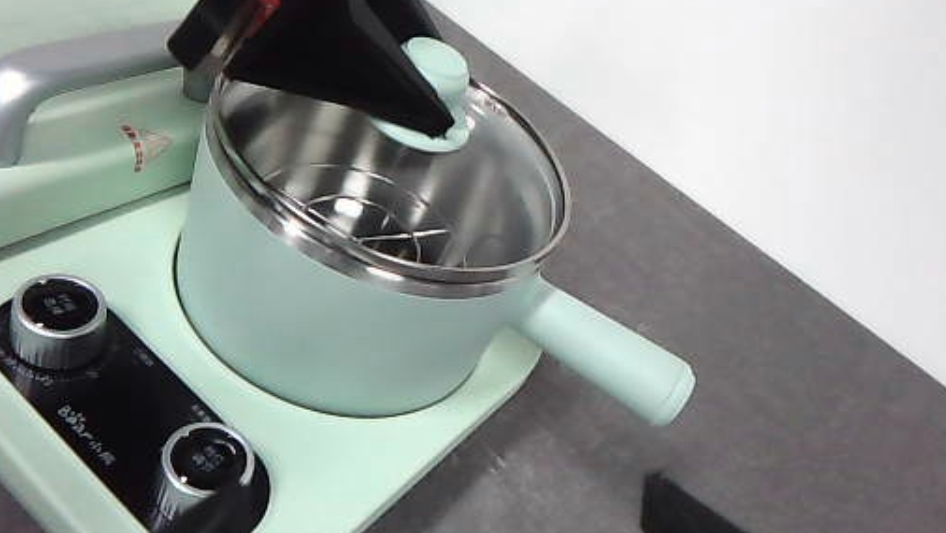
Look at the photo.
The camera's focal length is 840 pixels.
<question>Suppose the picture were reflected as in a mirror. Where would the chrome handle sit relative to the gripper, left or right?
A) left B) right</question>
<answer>B) right</answer>
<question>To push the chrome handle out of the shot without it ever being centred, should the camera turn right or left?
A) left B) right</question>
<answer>B) right</answer>
